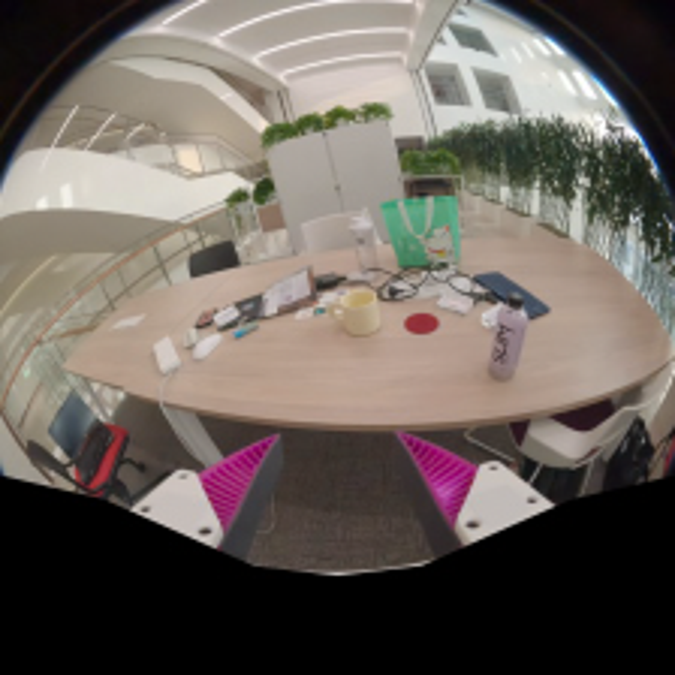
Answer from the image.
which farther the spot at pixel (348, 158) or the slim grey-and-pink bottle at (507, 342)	The spot at pixel (348, 158).
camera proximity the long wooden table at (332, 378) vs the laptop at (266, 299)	The long wooden table.
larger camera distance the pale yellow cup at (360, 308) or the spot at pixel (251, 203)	The spot at pixel (251, 203).
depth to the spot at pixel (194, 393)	61.3 cm.
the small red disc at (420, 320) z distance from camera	67.0 cm.
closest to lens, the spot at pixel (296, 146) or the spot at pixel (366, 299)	The spot at pixel (366, 299).
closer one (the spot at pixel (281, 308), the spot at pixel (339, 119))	The spot at pixel (281, 308).
